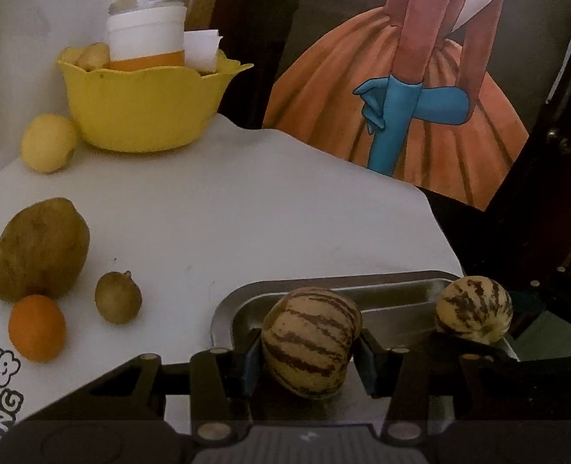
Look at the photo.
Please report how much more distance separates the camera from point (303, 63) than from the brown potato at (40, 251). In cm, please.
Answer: 45.5 centimeters
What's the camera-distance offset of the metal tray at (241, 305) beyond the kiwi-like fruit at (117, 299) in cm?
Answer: 2.8 centimeters
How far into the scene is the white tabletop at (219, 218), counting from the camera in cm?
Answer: 26.0 centimeters
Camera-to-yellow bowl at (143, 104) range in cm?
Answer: 25.4 centimeters
